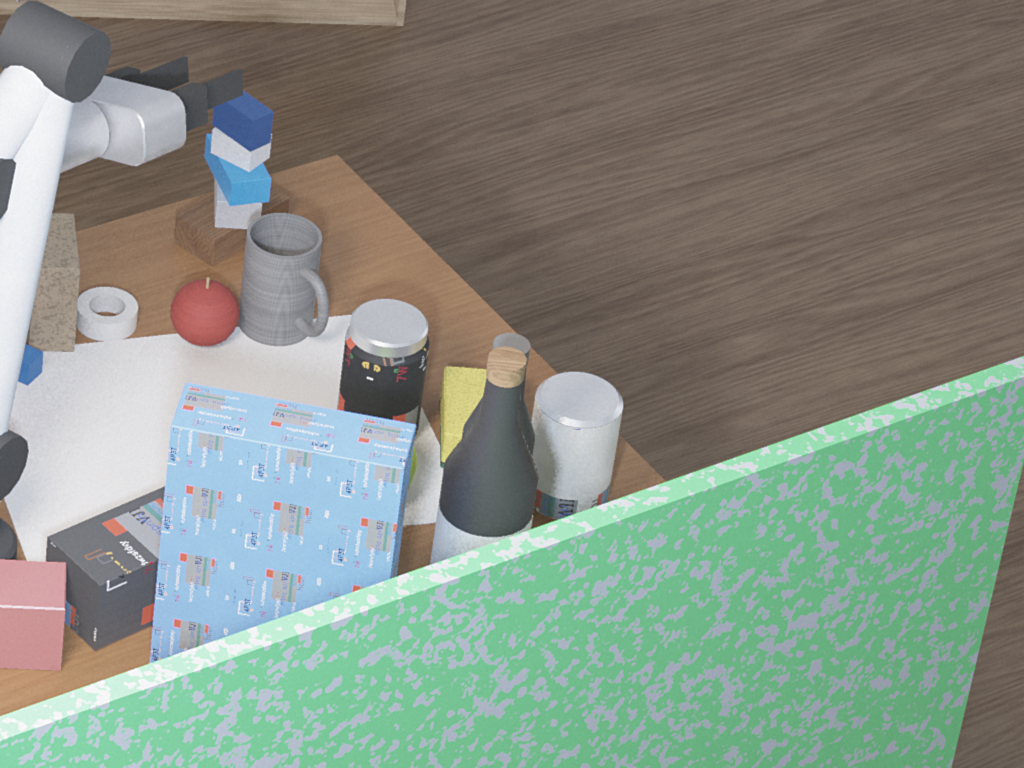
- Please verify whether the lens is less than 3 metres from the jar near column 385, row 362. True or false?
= False
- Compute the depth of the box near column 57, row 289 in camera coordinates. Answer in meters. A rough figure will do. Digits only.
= 4.0
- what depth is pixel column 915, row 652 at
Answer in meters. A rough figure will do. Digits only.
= 3.6
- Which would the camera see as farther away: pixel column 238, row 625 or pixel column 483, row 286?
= pixel column 483, row 286
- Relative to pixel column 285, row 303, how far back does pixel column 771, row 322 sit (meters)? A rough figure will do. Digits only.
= 1.2
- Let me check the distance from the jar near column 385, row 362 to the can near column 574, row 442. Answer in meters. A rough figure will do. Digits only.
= 0.2
